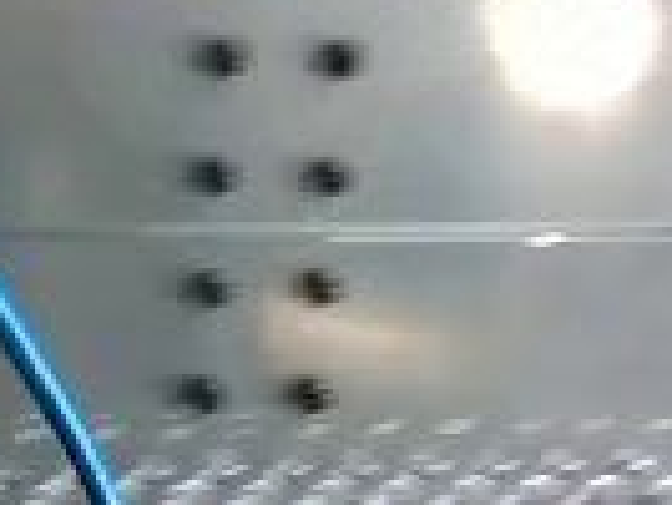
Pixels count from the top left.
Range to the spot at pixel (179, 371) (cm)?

41.3 centimetres

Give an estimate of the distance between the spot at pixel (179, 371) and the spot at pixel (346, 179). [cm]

6.8 centimetres

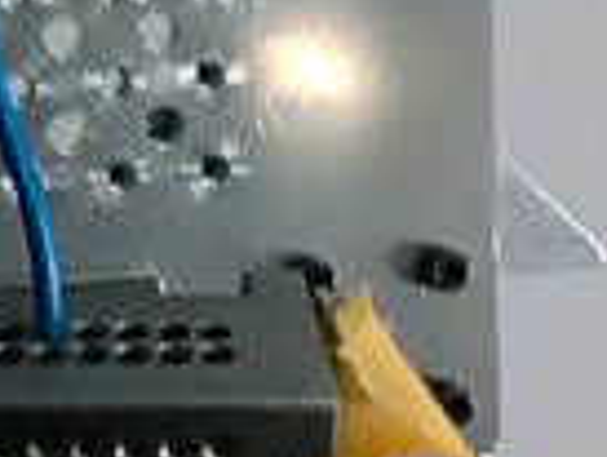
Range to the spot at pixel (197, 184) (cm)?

28.0 centimetres

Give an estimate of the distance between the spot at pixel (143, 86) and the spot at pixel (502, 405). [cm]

12.5 centimetres

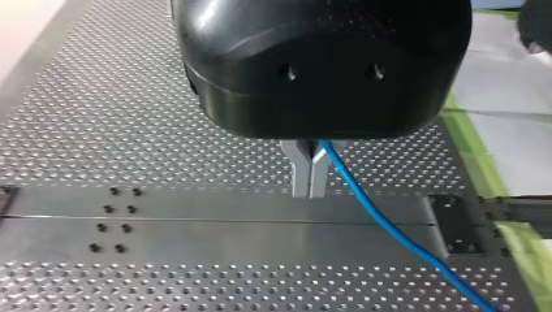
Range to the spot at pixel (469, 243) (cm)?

53.0 centimetres

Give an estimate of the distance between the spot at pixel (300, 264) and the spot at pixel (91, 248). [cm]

25.4 centimetres

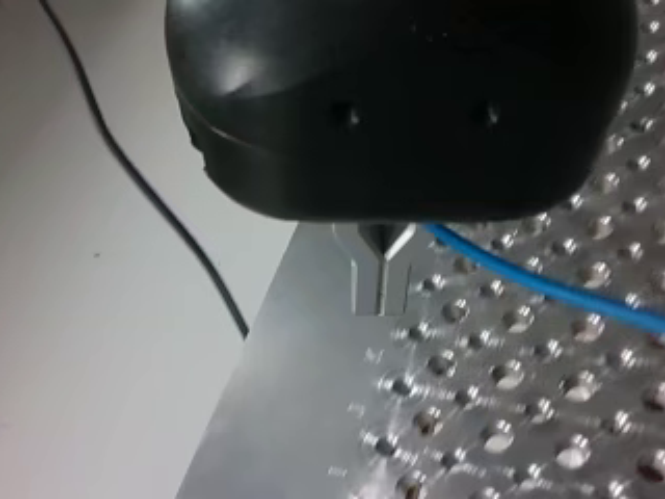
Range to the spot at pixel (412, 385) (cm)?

19.6 centimetres

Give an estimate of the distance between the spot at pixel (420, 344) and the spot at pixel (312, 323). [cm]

4.0 centimetres

